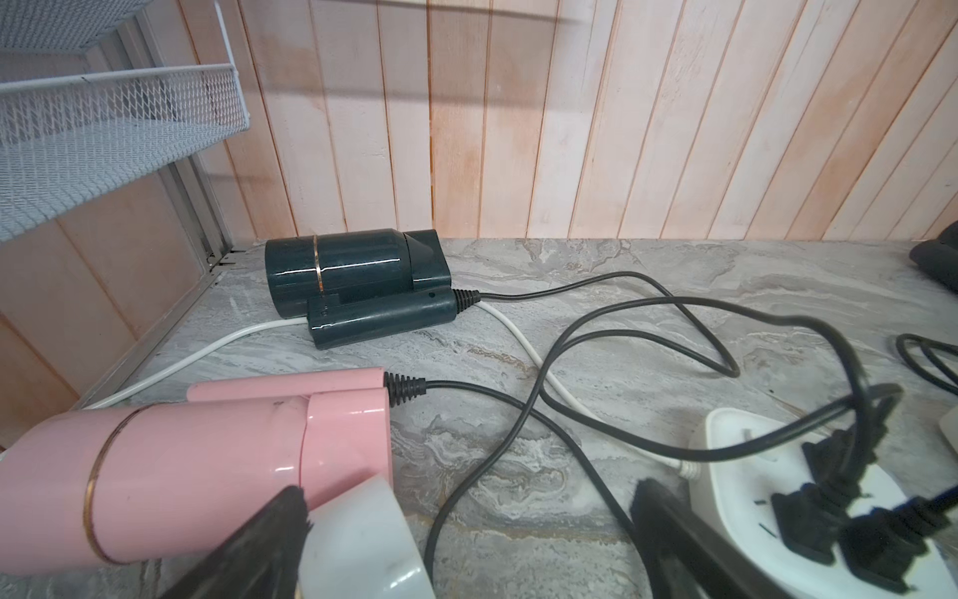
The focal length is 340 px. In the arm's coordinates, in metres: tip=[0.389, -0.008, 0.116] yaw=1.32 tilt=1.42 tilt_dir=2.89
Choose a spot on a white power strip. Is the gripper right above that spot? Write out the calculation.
White power strip: at (733, 489)
Going straight down, the gripper lands: below the image
Error right in the image ≈ 0.141 m
Error up in the image ≈ 0.043 m
Image right, in the arm's axes = (cos(yaw), sin(yaw)) = (cos(1.32), sin(1.32)) = (0.248, 0.969)
Image up, in the arm's axes = (-sin(yaw), cos(yaw)) = (-0.969, 0.248)
Move = error right * image right + error up * image up = 0.141 * (0.248, 0.969) + 0.043 * (-0.969, 0.248) = (-0.007, 0.147) m
Goal = tip + move = (0.389, -0.008) + (-0.007, 0.147) = (0.382, 0.139) m
Distance to move = sqrt((-0.007)^2 + 0.147^2) = 0.147 m
Lined up (within 0.02 m)? 0.147 >= 0.02, so no
